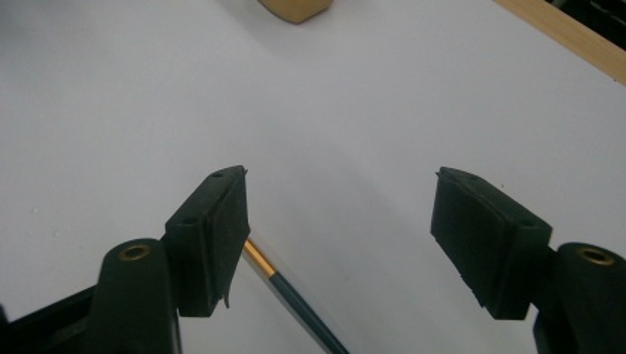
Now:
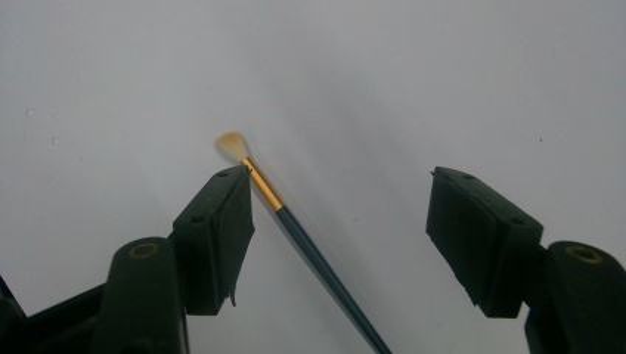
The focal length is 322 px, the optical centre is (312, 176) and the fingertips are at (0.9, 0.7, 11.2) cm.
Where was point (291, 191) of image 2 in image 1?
[283, 256]
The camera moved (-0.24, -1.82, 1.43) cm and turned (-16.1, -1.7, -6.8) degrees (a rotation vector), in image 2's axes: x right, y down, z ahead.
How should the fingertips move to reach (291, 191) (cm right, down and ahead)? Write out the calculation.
Match in image 1: (283, 256)
Lens distortion: small
Corrected for the turn = (283, 256) rotated by (16.1, 1.7, 6.8) degrees = (290, 161)
Shift in y = 161 − 191 = -30 px
Pixels from centre = 161 − 176 = -15 px
Depth = (focal length × move down − pixels from centre × move ahead) / shift = (322 × (-1.82) − (-15) × 1.43) / (-30) = (-586.04 − (-21.45)) / (-30) = -564.59 / (-30) = 18.8 cm
Right of the camera = (x − centre x) × depth / focal length = (291 − 312) × 18.8 / 322 = -1.2 cm
Down from the camera = (y − centre y) × depth / focal length = (191 − 176) × 18.8 / 322 = 0.9 cm
Offset = (right, down, depth) − fingertips = (-1.2, 0.9, 18.8) − (0.9, 0.7, 11.2) = (-2.1, 0.2, 7.6) cm
Would closing now pinch that exact spot? no
